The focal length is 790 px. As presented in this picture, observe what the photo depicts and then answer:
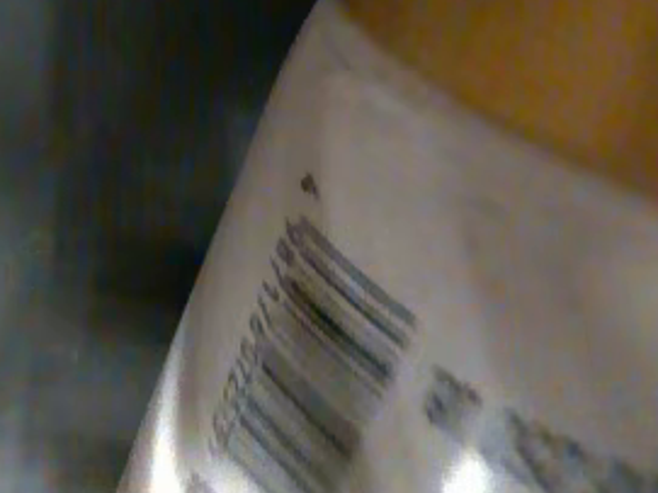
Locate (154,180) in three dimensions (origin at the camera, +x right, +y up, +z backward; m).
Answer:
(-0.019, 0.007, -0.082)

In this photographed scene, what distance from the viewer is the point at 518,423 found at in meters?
0.068

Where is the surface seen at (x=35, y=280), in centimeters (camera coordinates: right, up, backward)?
(-3.3, -0.4, -8.5)

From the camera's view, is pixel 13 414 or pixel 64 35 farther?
pixel 13 414

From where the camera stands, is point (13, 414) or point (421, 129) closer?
point (421, 129)

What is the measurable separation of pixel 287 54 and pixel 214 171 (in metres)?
0.015

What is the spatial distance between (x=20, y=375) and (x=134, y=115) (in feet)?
0.124

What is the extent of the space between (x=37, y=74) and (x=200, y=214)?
24 millimetres

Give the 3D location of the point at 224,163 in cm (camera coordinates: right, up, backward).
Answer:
(-1.1, 0.9, -8.3)

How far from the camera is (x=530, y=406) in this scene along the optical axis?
6.8 centimetres

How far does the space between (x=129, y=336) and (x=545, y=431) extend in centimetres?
4.9

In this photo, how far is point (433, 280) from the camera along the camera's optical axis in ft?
0.219

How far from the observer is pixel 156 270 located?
0.089 metres

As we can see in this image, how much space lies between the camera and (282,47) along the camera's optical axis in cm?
7.7

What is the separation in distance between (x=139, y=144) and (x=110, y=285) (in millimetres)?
19

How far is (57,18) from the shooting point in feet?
0.225

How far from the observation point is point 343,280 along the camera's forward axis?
6.8cm

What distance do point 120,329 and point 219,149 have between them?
1.05 inches

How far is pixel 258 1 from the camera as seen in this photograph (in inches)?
2.90

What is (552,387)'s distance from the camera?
0.068 m
